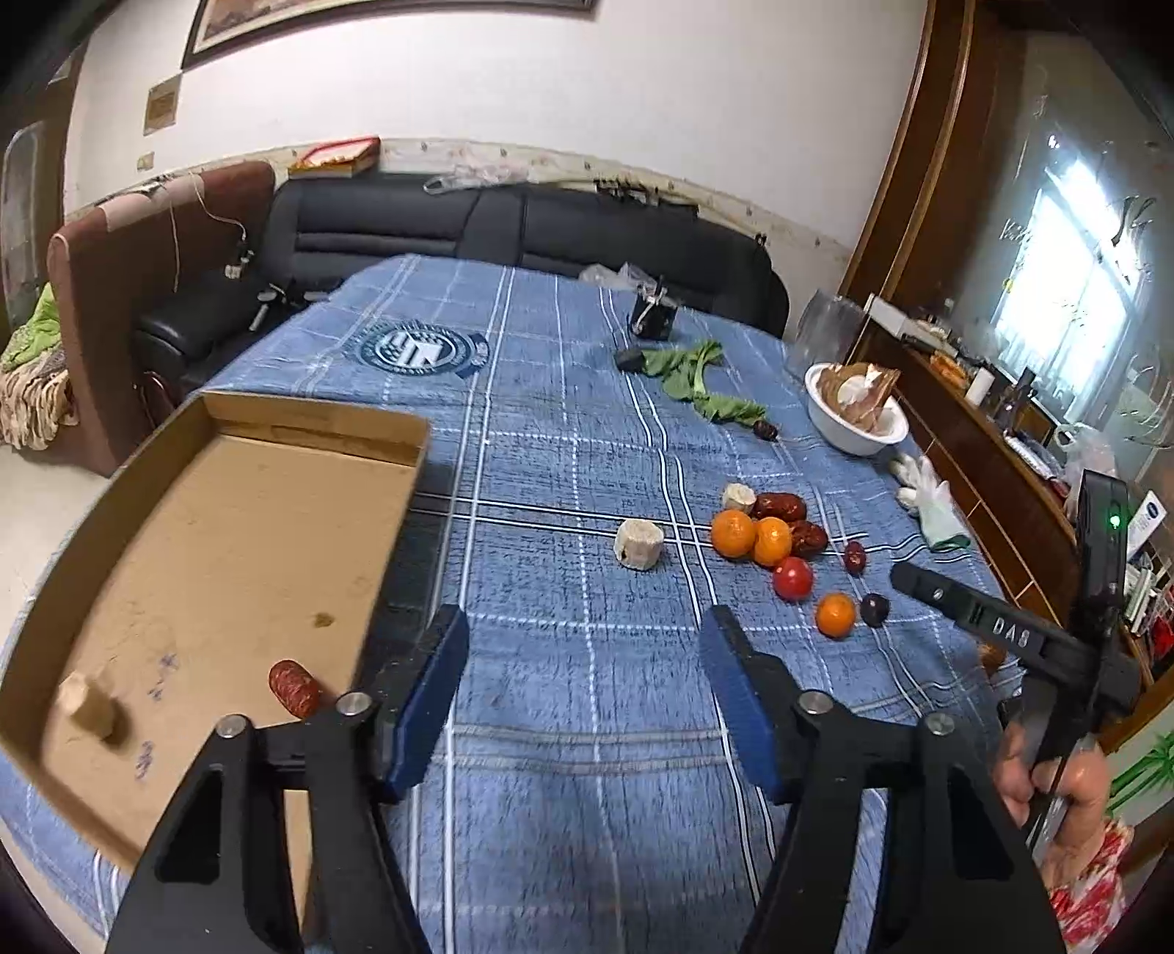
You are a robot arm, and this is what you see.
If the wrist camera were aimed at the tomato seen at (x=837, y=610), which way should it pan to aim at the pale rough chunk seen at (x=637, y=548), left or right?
left
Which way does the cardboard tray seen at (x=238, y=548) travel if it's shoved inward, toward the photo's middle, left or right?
right
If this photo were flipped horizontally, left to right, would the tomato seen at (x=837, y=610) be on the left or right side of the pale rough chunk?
left
